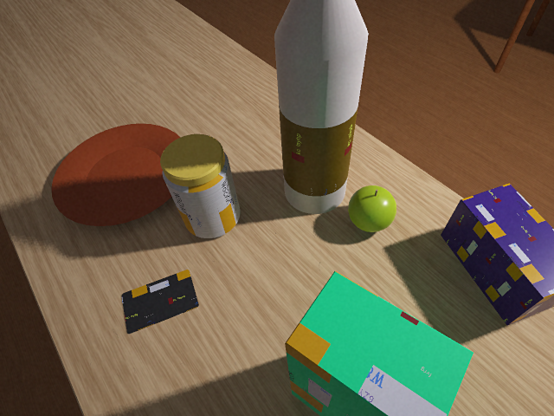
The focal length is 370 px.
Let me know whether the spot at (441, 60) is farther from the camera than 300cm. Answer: no
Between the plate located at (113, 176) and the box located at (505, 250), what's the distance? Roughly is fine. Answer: 53cm
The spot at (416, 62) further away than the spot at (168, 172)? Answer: yes
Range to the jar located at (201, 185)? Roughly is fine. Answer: 41cm
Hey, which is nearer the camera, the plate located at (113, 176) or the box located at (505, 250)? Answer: the box
